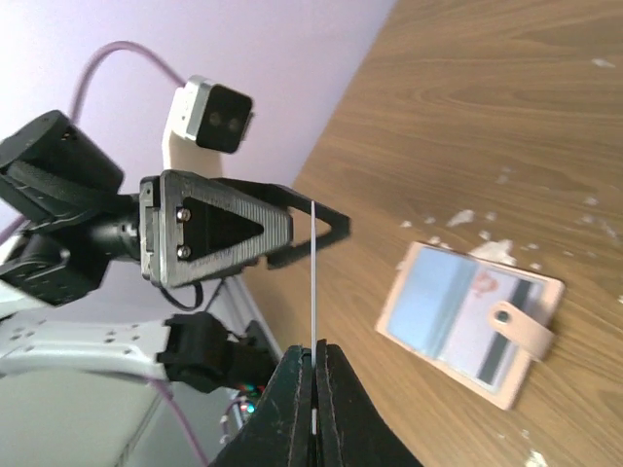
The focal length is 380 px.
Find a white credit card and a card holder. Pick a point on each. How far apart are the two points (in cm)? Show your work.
White credit card: at (477, 350), depth ~ 30.7 cm
Card holder: at (472, 315), depth ~ 32.3 cm
Gap in the image plane ~ 2.5 cm
Depth gap = 32.3 - 30.7 = 1.6 cm
Distance = sqrt(gap in the image plane**2 + depth gap**2) = sqrt(2.5**2 + 1.6**2) = 3.0 cm
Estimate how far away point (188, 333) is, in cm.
48.1
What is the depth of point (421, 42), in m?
0.579
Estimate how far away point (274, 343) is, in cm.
56.9
